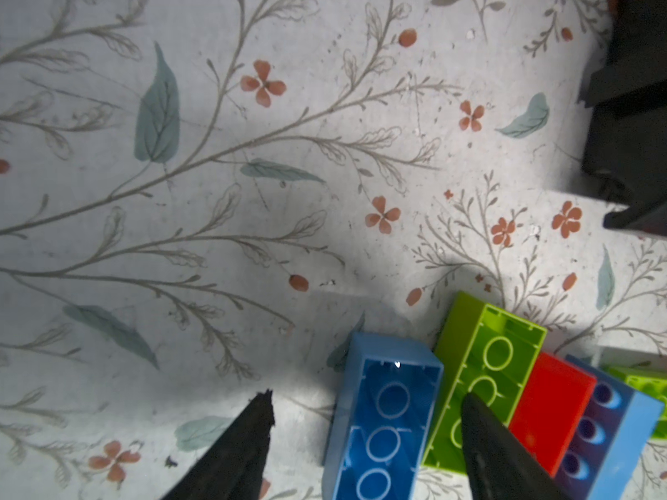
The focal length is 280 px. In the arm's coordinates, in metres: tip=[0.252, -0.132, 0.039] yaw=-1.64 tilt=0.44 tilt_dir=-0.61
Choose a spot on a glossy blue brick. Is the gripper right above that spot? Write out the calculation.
Glossy blue brick: pixel (384, 432)
Going straight down, the gripper lands at: (359, 396)
Gap right in the image ≈ 0.010 m
Gap up in the image ≈ -0.014 m
Image right, in the arm's axes = (cos(yaw), sin(yaw)) = (cos(-1.64), sin(-1.64)) = (-0.069, -0.998)
Image up, in the arm's axes = (-sin(yaw), cos(yaw)) = (0.998, -0.069)
Move = gap right × image right + gap up × image up = 0.010 × (-0.069, -0.998) + (-0.014) × (0.998, -0.069) = (-0.015, -0.009) m
New position = tip + move = (0.252, -0.132) + (-0.015, -0.009) = (0.237, -0.141) m
Length of the move = √((-0.015)² + (-0.009)²) = 0.017 m
Lined up (within 0.02 m)? 0.017 < 0.02, so yes
